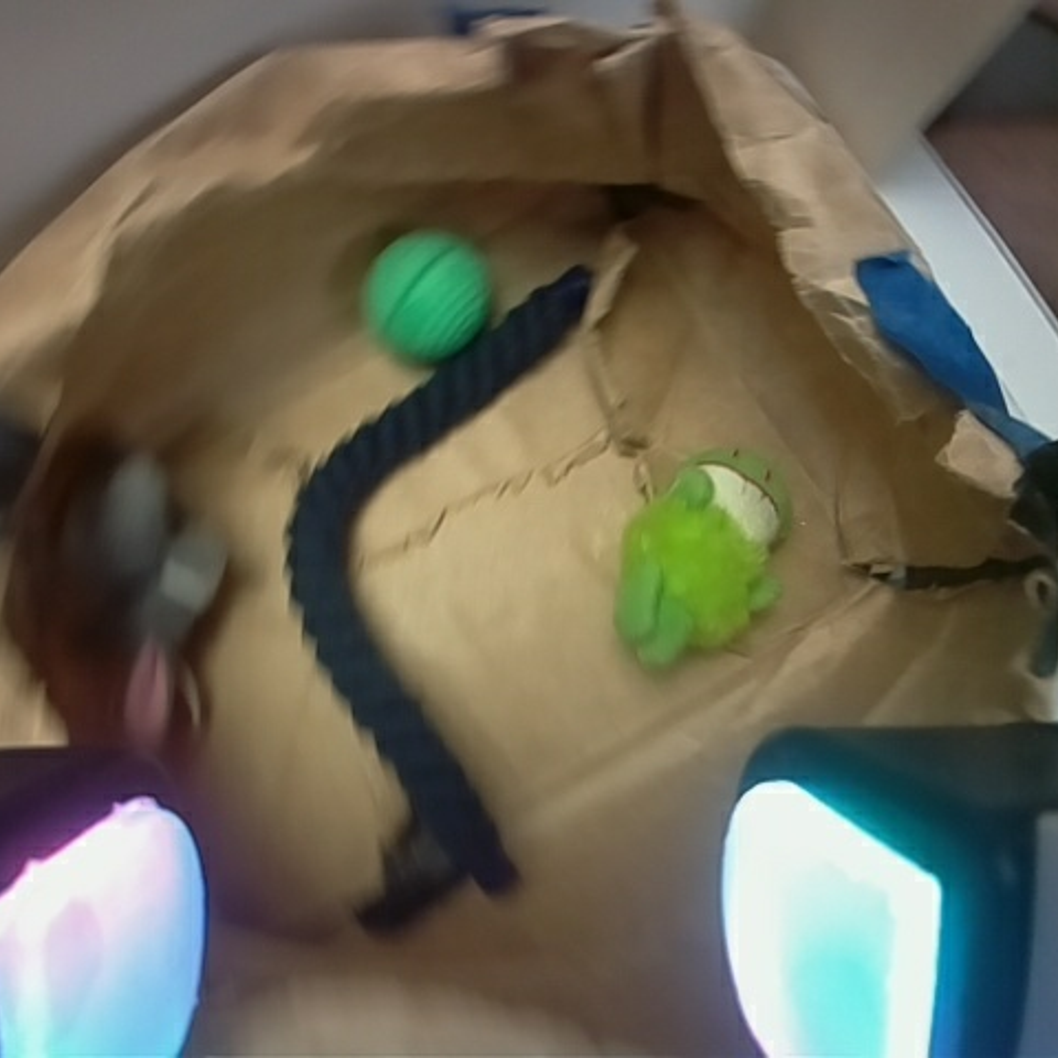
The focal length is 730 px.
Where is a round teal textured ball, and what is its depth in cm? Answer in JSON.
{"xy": [428, 296], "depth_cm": 23.1}
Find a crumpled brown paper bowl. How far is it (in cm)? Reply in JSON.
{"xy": [210, 287], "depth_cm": 23.0}
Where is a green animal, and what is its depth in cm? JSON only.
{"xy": [699, 563], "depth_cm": 20.6}
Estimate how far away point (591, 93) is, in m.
0.175
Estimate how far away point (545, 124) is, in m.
0.190
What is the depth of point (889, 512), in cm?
22.4
